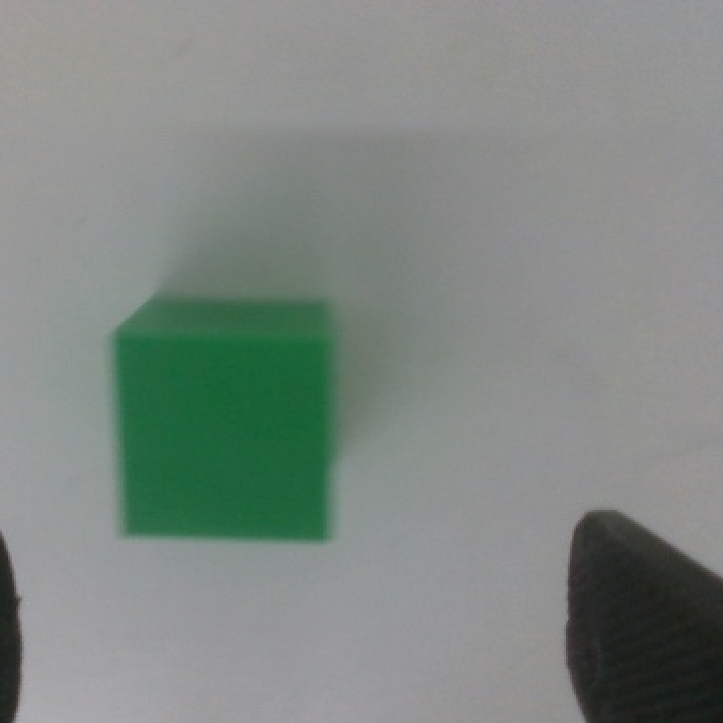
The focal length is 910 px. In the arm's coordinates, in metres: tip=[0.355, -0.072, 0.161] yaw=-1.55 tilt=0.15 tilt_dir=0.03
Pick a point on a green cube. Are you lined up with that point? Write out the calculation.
Green cube: pixel (227, 420)
Where the gripper would land: (290, 421)
Gap right in the picture: about -0.013 m
Gap up in the picture: about 0.000 m
Picture right, in the arm's axes = (cos(yaw), sin(yaw)) = (cos(-1.55), sin(-1.55)) = (0.021, -1.000)
Picture up, in the arm's axes = (-sin(yaw), cos(yaw)) = (1.000, 0.021)
Move = gap right * picture right + gap up * picture up = -0.013 * (0.021, -1.000) + 0.000 * (1.000, 0.021) = (0.000, 0.013) m
Goal = tip + move = (0.355, -0.072) + (0.000, 0.013) = (0.355, -0.059) m
Length of the move = sqrt(0.000^2 + 0.013^2) = 0.013 m
Lined up (within 0.02 m)? 0.013 < 0.02, so yes
